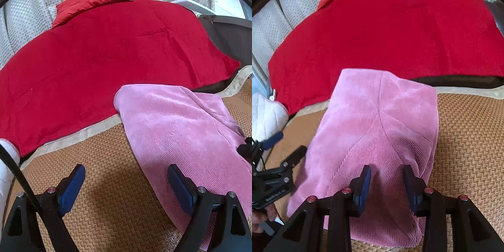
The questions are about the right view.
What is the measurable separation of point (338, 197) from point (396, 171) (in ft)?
0.217

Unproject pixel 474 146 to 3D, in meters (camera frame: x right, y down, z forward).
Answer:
(0.165, 0.032, 0.152)

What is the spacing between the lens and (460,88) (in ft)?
0.868

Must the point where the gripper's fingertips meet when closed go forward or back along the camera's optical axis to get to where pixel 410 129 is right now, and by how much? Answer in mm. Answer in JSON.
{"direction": "forward", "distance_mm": 23}

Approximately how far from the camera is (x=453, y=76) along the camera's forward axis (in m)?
0.278

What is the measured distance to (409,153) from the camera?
129 millimetres

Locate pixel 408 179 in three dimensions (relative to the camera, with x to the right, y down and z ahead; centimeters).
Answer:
(2.5, 4.5, 9.1)

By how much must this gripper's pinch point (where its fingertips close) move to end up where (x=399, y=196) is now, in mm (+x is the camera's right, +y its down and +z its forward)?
(11, 19, -29)

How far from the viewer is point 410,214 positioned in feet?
0.273

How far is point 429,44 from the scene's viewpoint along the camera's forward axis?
273 mm

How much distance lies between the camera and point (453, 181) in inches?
5.40

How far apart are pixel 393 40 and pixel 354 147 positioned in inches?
13.85

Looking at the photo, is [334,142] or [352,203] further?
[334,142]

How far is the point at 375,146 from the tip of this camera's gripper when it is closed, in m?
0.029

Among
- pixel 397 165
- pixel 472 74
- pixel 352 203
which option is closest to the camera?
pixel 352 203

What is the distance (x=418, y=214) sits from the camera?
0.059 metres

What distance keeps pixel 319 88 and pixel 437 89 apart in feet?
1.504

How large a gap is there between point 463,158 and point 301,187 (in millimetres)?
250

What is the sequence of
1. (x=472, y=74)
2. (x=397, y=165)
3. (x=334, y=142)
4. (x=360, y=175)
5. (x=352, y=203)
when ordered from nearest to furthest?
(x=352, y=203) → (x=360, y=175) → (x=397, y=165) → (x=334, y=142) → (x=472, y=74)

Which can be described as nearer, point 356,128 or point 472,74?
point 356,128

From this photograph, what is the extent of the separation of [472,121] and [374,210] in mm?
234

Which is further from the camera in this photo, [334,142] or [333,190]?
[334,142]

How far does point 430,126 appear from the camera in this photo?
151 millimetres

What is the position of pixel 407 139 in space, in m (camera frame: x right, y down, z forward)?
(0.035, 0.016, 0.139)

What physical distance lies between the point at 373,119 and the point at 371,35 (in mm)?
348

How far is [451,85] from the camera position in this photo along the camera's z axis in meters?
0.288

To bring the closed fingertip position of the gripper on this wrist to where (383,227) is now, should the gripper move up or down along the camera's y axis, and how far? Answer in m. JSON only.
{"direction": "down", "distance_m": 0.044}
